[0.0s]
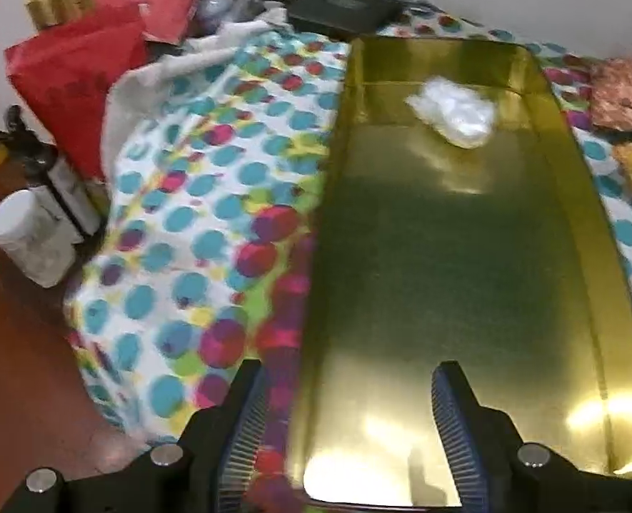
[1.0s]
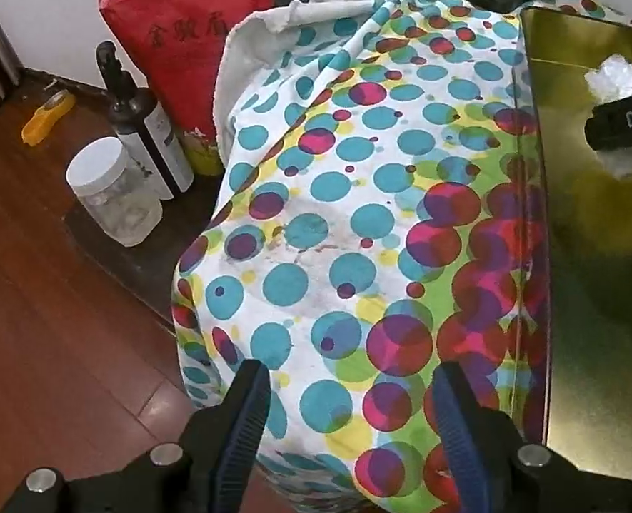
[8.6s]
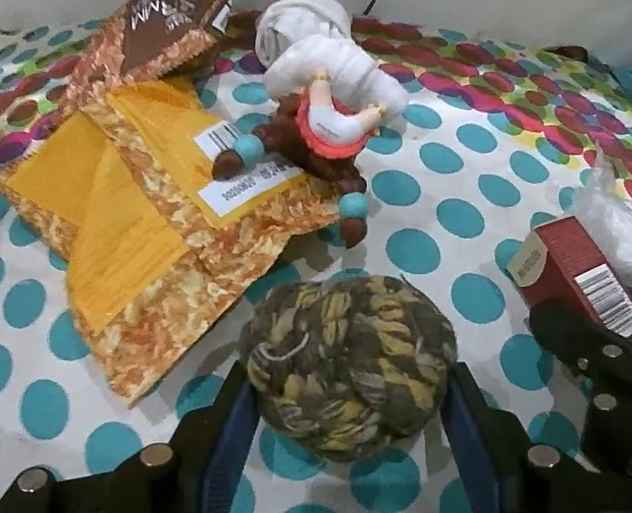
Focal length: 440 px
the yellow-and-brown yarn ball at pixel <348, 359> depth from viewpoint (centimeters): 10.0
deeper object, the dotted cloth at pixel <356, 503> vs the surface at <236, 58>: surface at <236, 58>
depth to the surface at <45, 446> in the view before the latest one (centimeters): 85.3
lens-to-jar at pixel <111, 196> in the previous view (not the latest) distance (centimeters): 41.5
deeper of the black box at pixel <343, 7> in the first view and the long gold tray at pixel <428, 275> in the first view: black box
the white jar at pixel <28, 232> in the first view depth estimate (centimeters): 42.4
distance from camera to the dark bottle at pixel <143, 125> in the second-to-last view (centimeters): 40.1
